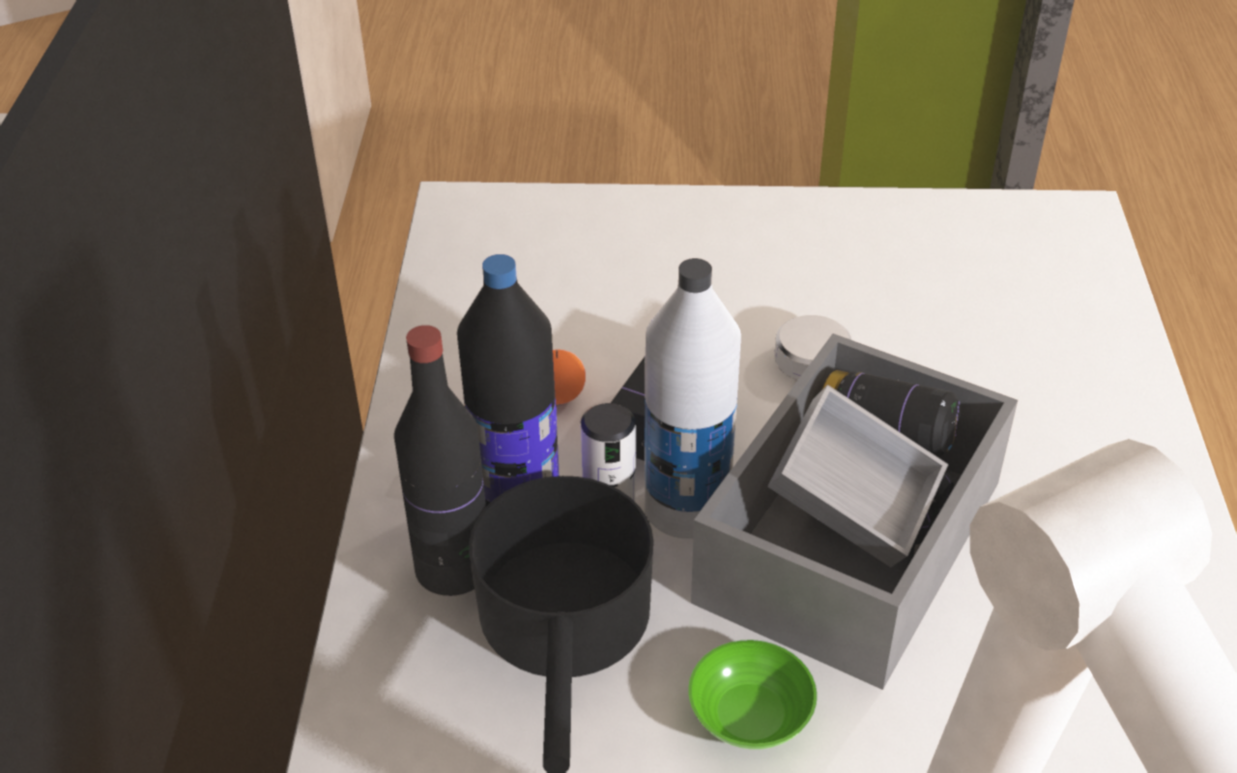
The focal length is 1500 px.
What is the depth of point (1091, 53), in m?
3.497
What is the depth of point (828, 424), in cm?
143.0
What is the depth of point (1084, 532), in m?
0.673
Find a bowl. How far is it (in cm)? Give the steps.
Location: (752, 694)
Opposite edges: (710, 651), (795, 736)
Span in the image = √((795 − 710)² + (736 − 651)²) = 120 px
True span ≈ 10.7 cm
Depth = focal length × true span / span in the image = 1500 × 10.7 / 120 = 133.7 cm
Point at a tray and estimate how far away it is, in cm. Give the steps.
Location: (858, 476)
Opposite edges: (795, 434), (923, 518)
Span in the image = √((923 − 795)² + (518 − 434)²) = 153 px
True span ≈ 14.6 cm
Depth = focal length × true span / span in the image = 1500 × 14.6 / 153 = 143.1 cm
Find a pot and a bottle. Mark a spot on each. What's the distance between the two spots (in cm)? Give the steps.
Pot: at (566, 570), depth ≈ 147.8 cm
Bottle: at (509, 380), depth ≈ 137.5 cm
Offset in the image plane ≈ 19.3 cm
Depth offset = 147.8 − 137.5 = 10.3 cm
Distance = √(offset in the image plane² + depth offset²) = √(19.3² + 10.3²) = 21.9 cm
